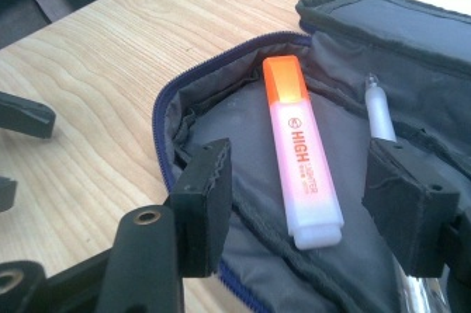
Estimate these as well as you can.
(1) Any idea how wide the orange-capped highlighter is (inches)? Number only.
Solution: 0.9
